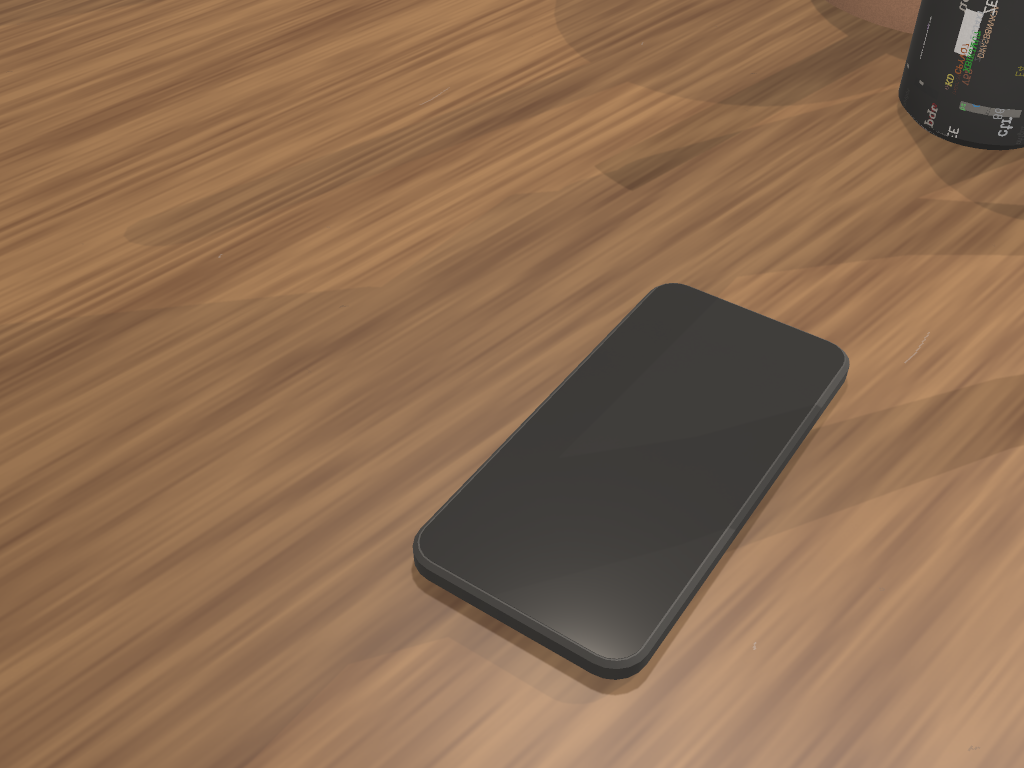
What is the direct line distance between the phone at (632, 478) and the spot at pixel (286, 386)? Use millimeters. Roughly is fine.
123 mm
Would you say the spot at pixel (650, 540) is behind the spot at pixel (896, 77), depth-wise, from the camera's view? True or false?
false
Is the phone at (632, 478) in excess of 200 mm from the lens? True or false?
true
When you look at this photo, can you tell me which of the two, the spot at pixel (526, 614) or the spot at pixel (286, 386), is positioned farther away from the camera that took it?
the spot at pixel (286, 386)
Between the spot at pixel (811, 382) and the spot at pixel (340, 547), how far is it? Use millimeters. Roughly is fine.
162 mm
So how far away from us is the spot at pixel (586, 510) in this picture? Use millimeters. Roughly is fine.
340 mm
